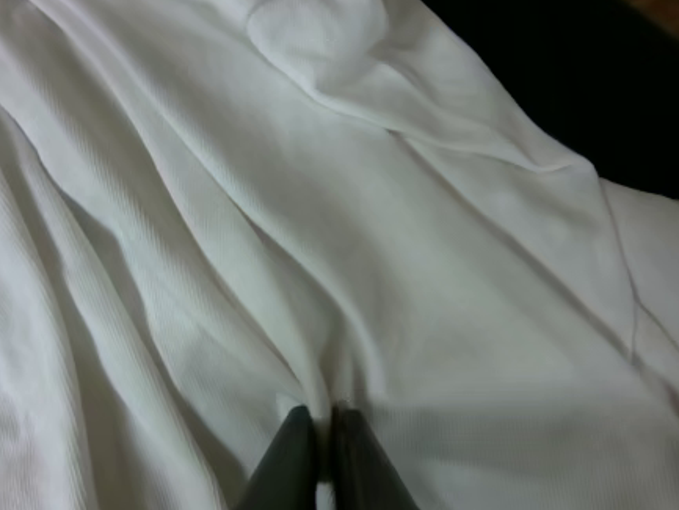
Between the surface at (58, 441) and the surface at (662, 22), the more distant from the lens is the surface at (662, 22).
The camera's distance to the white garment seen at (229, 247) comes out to 109 mm.
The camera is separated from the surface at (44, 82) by 113 mm.
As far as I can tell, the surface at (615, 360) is 104 mm from the camera.
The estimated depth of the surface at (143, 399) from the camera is 102 mm.
